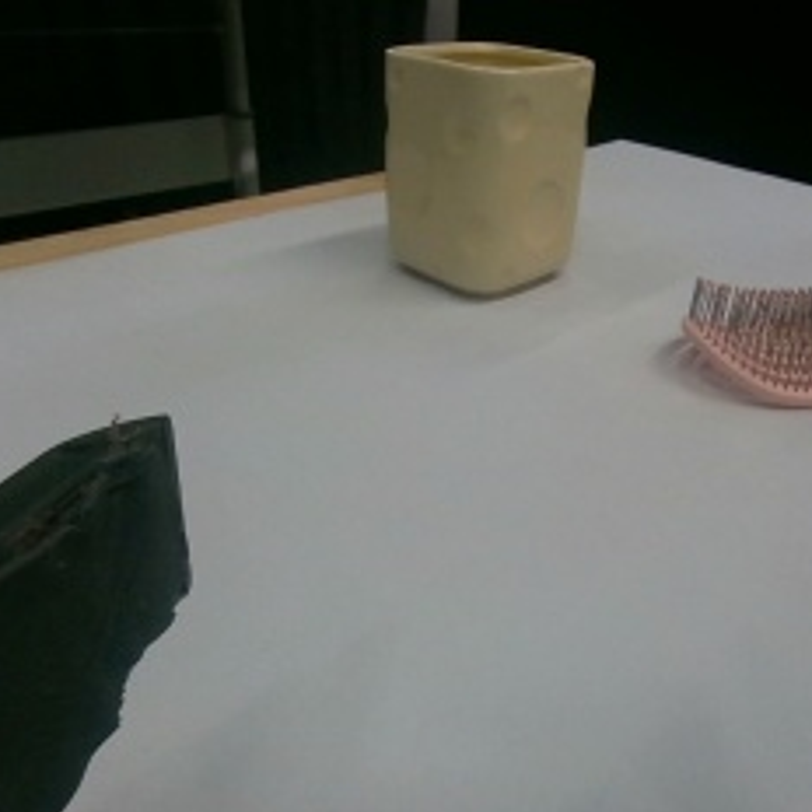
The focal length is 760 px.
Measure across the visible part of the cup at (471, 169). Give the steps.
True size ≈ 10.0 cm
Edge pixels: (386, 169), (582, 169)
Size in pixels = 582 - 386 = 196 px
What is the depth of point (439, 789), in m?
0.166
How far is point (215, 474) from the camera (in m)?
0.255
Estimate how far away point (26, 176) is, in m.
1.553
